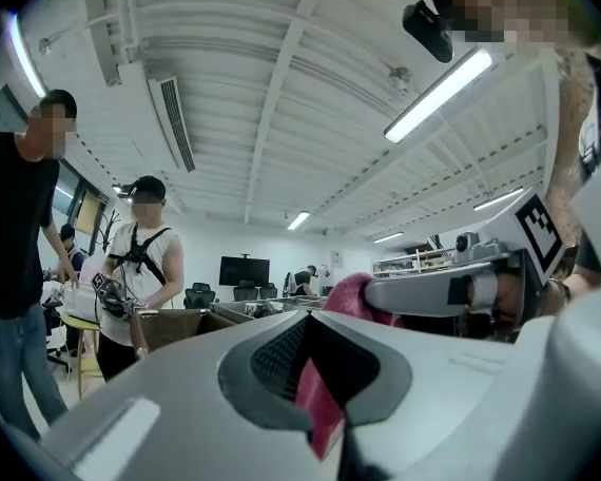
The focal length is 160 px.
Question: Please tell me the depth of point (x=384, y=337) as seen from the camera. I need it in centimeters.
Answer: 6.8

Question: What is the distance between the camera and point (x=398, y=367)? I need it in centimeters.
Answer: 4.5

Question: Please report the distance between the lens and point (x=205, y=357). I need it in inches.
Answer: 2.1

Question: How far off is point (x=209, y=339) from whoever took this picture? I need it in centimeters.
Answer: 6.7

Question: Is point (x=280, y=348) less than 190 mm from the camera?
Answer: Yes.

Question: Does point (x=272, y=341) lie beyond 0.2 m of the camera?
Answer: No.

